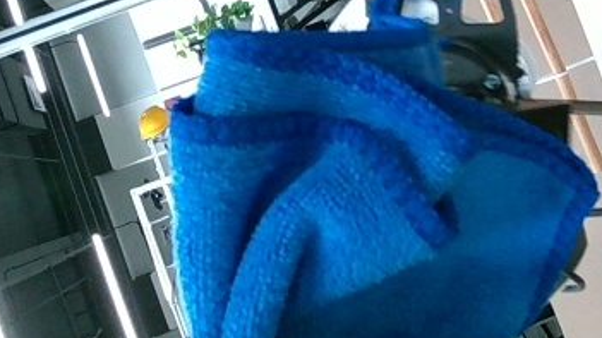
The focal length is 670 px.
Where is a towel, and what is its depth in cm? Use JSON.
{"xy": [374, 222], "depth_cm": 12.2}
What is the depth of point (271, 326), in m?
0.124
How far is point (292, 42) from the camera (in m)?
0.124
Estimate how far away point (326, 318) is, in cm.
13.4
